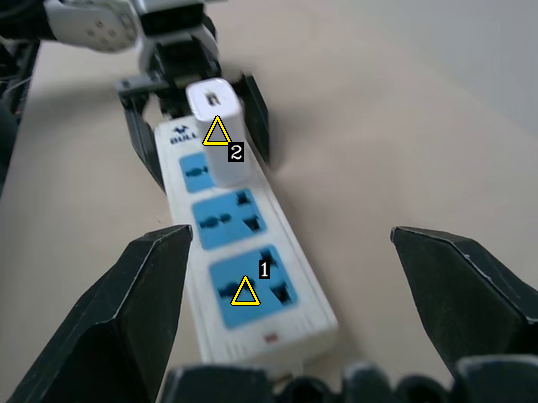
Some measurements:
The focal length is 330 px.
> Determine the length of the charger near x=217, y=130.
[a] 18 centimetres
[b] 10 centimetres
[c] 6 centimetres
c
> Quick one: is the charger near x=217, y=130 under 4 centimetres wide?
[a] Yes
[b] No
a
